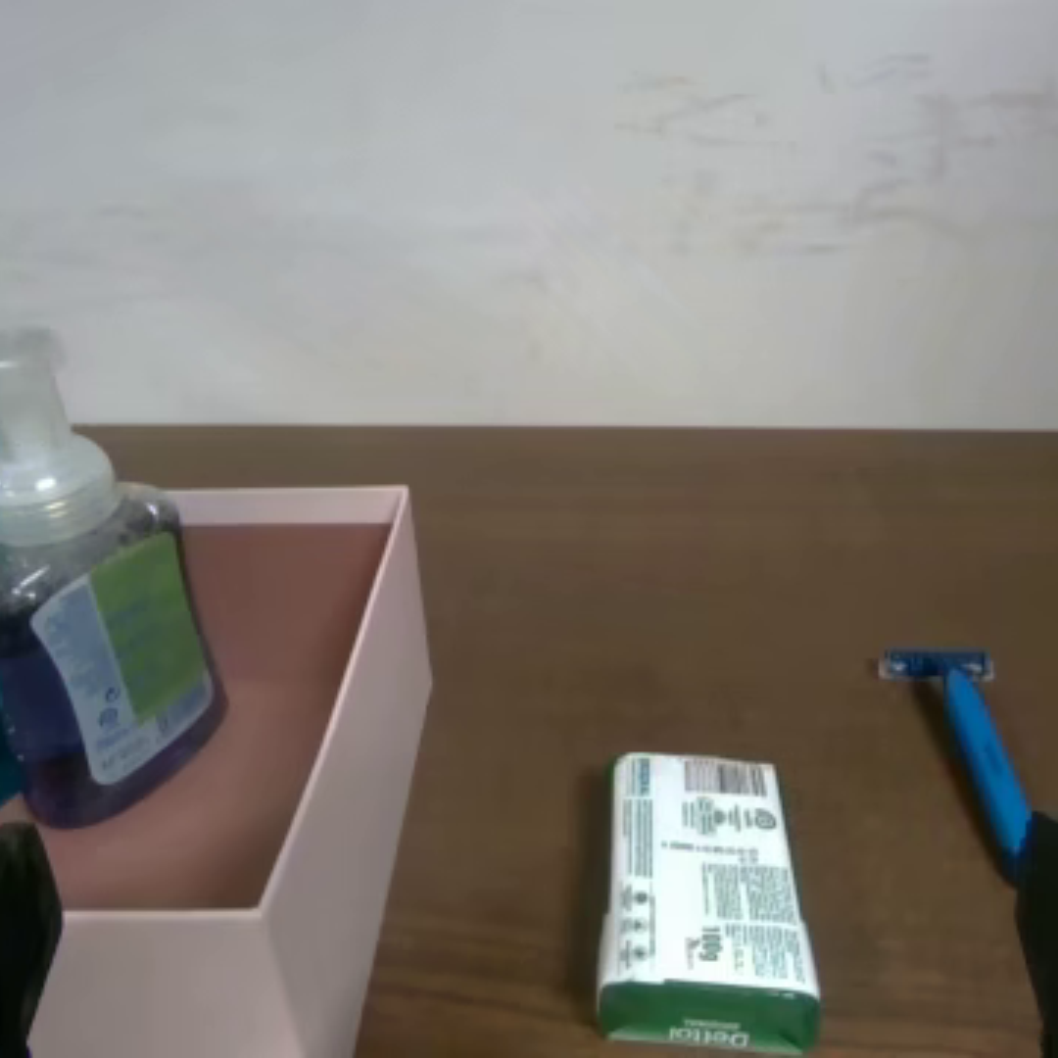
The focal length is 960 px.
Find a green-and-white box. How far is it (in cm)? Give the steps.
Pixel: (706, 956)
Endpoints: (610, 896), (797, 909)
Size in the image = √((797 − 610)² + (909 − 896)²) = 187 px
True size ≈ 5.1 cm
Distance = focal length × true size ÷ size in the image = 960 × 5.1 ÷ 187 = 26.2 cm
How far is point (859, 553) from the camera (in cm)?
47.5
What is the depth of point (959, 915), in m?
0.287
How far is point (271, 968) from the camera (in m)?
0.199
